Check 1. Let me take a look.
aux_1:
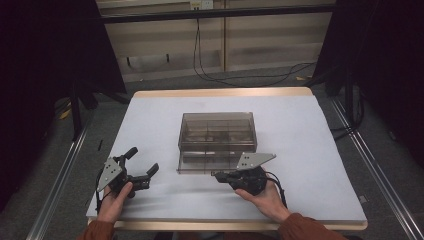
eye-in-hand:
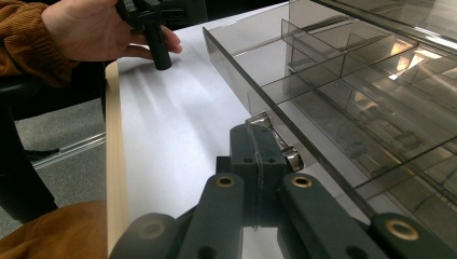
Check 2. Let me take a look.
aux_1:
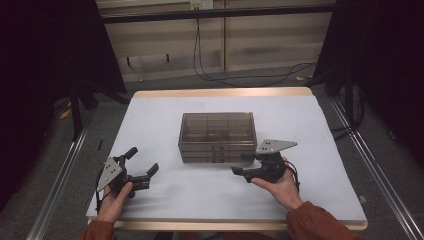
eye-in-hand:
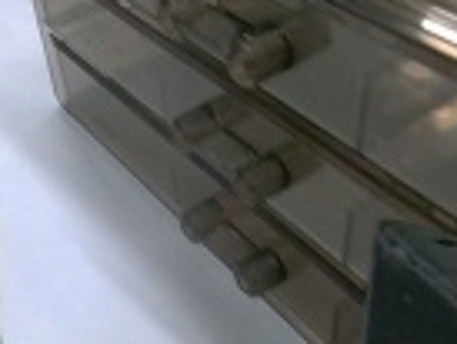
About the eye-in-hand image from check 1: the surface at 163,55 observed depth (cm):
33
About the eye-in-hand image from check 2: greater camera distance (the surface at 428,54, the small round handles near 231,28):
small round handles near 231,28
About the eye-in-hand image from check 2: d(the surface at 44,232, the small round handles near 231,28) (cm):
11
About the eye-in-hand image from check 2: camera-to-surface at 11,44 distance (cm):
33
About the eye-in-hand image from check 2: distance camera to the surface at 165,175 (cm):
23
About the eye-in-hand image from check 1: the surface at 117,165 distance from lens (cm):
24
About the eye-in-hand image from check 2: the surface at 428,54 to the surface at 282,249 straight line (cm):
9
